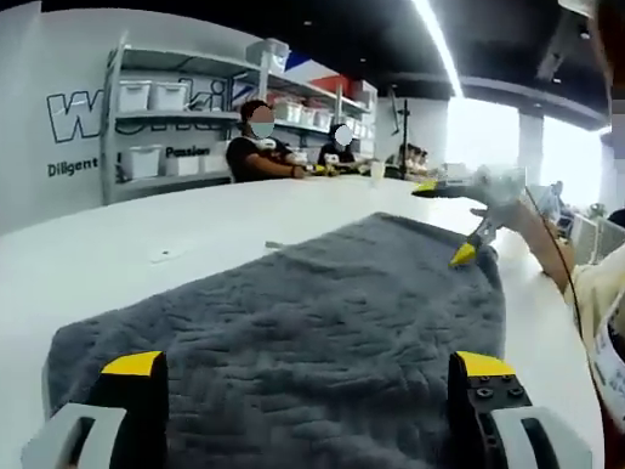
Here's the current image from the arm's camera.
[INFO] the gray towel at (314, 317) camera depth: 22 cm
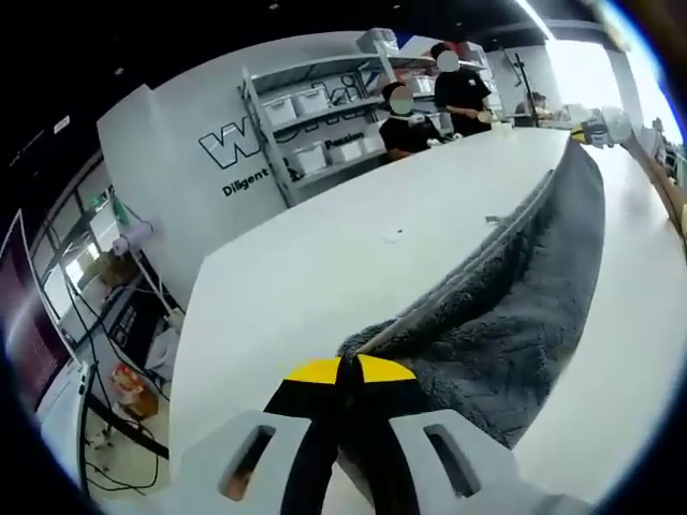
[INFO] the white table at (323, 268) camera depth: 39 cm
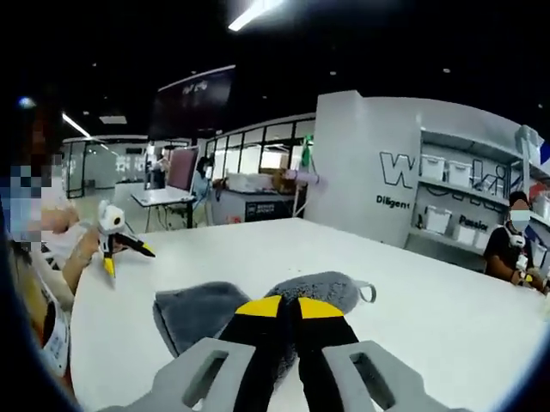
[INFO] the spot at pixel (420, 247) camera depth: 189 cm
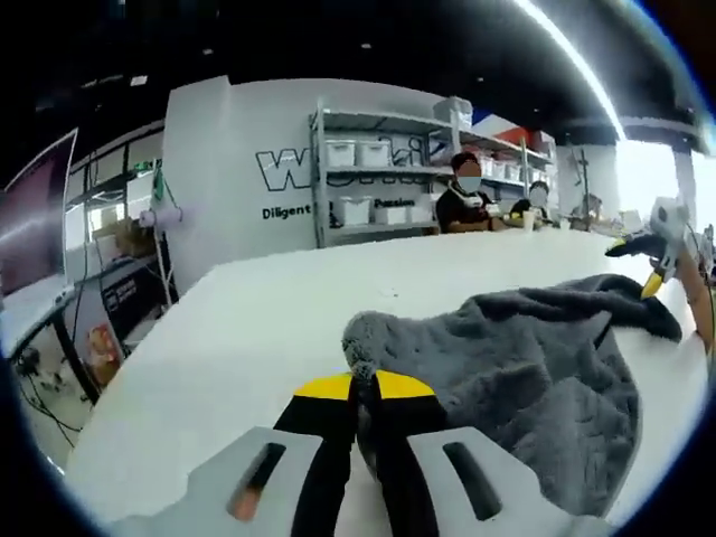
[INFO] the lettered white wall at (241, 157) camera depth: 208 cm
